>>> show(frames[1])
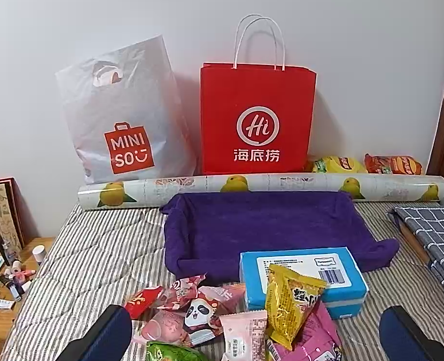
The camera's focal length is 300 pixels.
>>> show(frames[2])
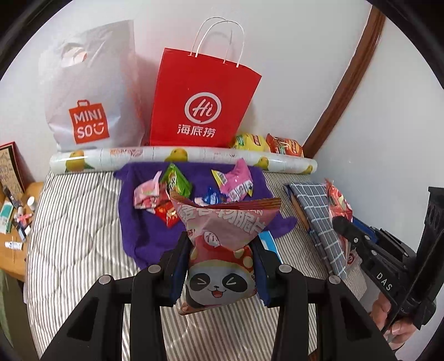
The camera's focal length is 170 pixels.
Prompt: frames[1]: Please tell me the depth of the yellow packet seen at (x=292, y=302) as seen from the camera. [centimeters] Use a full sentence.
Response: From where the picture was taken, the yellow packet seen at (x=292, y=302) is about 28.1 cm away.

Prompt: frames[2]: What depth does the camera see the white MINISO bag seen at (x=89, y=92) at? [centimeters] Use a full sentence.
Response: The white MINISO bag seen at (x=89, y=92) sits 20.3 cm from the camera.

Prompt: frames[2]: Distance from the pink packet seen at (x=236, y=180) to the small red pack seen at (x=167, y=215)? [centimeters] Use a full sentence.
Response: The segment joining the small red pack seen at (x=167, y=215) and the pink packet seen at (x=236, y=180) has a length of 17.3 cm.

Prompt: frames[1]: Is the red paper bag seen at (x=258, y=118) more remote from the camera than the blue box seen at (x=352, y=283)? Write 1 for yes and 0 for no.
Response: 1

